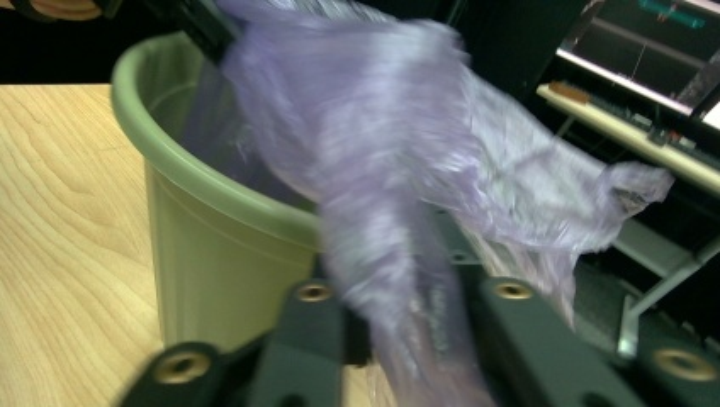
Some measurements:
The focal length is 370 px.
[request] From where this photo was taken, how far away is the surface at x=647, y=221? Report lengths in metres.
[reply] Around 1.749 meters.
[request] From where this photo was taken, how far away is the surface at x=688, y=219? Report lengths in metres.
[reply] Around 1.655 meters.
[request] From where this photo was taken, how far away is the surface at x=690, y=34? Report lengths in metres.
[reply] Around 1.408 meters.
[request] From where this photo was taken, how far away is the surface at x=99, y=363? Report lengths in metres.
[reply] Around 0.248 meters.
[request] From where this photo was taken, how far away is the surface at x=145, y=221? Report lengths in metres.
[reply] Around 0.356 meters.
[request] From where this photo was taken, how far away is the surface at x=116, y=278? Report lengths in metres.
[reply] Around 0.299 meters.
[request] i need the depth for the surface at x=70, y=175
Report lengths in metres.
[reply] Around 0.367 meters.
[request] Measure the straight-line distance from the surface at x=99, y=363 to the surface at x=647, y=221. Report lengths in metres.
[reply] Around 2.165 meters.
